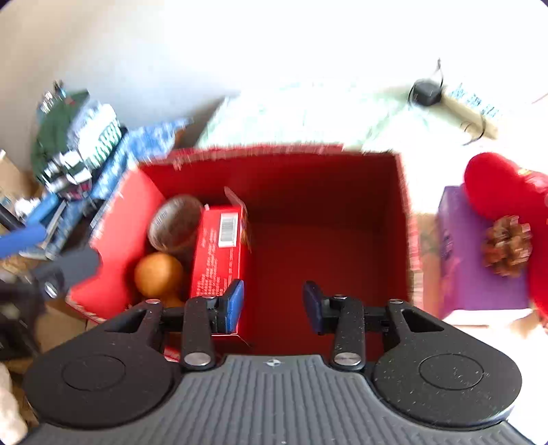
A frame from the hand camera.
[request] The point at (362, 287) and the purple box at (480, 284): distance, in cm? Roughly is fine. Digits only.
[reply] 13
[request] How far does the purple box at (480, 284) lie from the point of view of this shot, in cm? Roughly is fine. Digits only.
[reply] 17
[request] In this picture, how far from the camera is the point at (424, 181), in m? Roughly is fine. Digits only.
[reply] 0.32
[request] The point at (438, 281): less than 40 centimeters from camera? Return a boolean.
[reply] true
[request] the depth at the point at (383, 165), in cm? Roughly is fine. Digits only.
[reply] 21
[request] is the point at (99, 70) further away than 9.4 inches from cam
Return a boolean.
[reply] true
